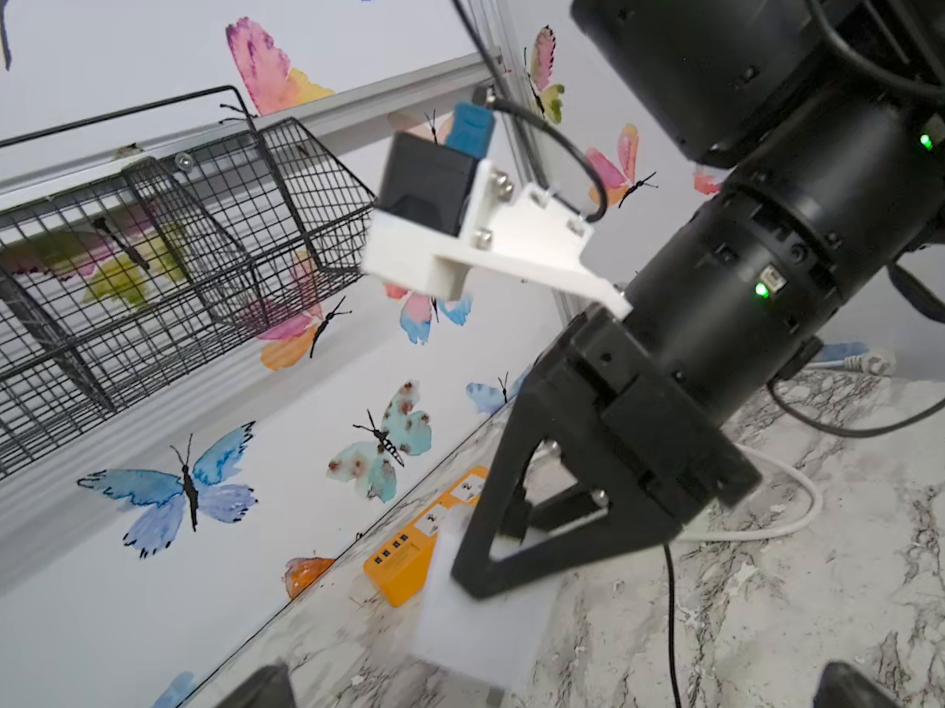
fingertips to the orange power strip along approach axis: 0.308 m
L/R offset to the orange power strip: 0.136 m to the left
